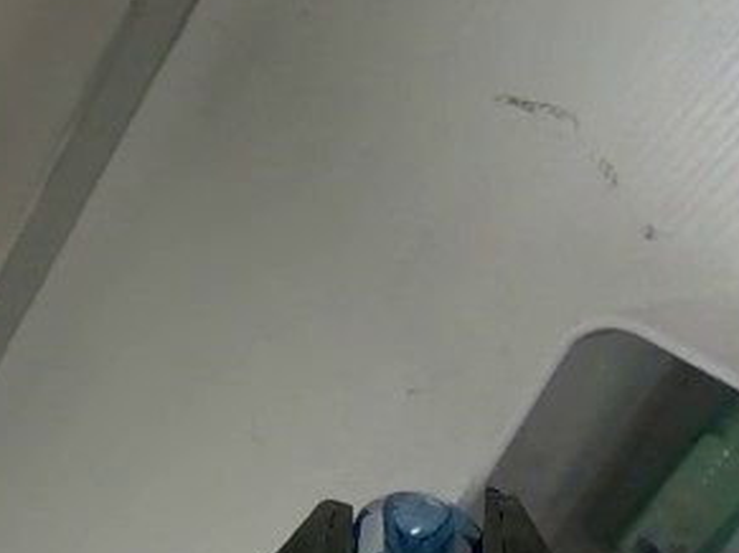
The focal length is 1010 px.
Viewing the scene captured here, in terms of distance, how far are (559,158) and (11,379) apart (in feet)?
0.826

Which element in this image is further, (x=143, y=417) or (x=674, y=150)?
(x=143, y=417)

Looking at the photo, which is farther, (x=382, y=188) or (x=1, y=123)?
(x=1, y=123)

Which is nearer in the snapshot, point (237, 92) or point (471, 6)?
point (471, 6)

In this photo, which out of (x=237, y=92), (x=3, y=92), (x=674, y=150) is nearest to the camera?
(x=674, y=150)

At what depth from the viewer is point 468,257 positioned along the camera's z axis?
0.312m

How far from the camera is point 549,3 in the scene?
0.967 feet

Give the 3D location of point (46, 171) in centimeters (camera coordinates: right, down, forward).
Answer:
(-12.5, -4.0, 41.1)

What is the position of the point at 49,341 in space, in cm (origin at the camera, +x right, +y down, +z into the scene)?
(-12.7, 2.7, 41.1)

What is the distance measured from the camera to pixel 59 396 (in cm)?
41.0

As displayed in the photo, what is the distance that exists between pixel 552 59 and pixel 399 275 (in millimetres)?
82

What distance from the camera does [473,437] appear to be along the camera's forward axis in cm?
31.5

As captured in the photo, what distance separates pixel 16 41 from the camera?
1.206ft

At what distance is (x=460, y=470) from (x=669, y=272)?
3.64 inches

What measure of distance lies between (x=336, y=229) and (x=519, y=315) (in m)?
0.070

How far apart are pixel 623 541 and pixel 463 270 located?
0.096 meters

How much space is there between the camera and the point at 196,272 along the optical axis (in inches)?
14.55

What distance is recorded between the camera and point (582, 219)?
0.292 m

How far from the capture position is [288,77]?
34.3cm

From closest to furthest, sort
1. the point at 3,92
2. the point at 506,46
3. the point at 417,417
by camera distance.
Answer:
the point at 506,46 → the point at 417,417 → the point at 3,92

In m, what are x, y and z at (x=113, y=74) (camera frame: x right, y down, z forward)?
(-0.093, -0.073, 0.389)

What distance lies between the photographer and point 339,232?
33.7cm

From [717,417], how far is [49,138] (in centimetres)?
27.4
